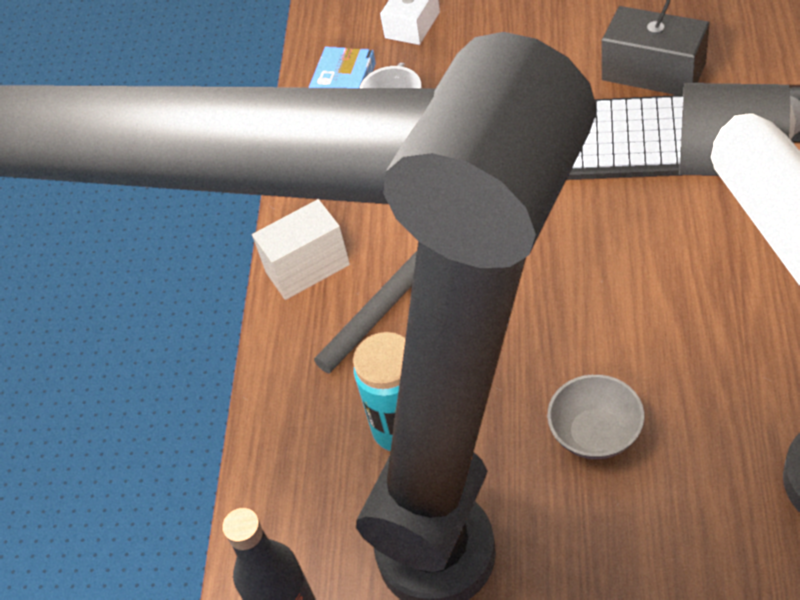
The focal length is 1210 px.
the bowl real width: 0.10 m
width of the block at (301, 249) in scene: 0.10 m
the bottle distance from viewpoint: 1.04 m
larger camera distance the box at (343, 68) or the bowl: The box
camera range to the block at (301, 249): 1.40 m
